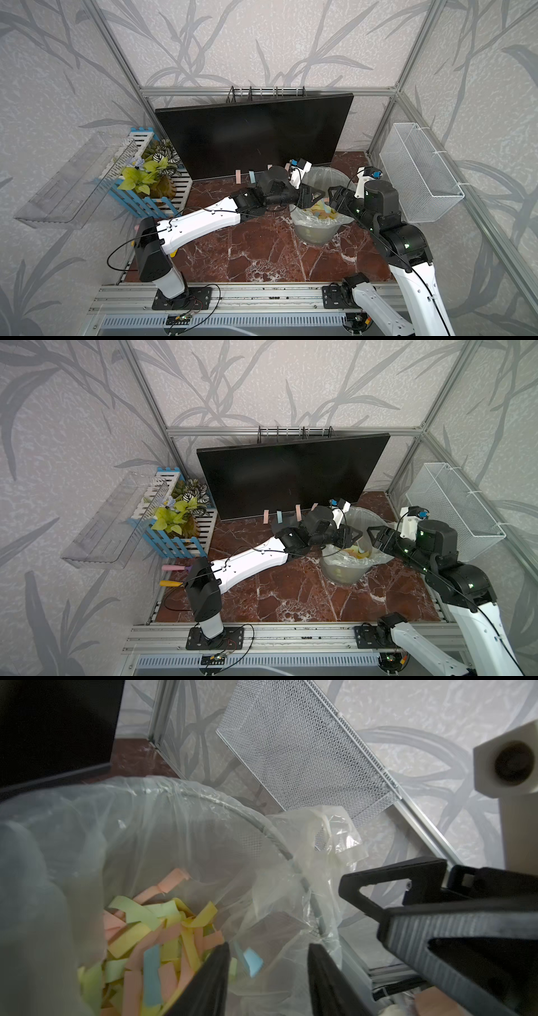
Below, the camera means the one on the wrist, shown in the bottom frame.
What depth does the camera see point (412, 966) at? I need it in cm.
7.7
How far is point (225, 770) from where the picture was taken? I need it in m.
0.572
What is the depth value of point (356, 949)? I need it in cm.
63.2
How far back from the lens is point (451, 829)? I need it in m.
0.397
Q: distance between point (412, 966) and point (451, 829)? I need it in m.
0.465
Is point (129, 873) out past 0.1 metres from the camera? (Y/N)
Y
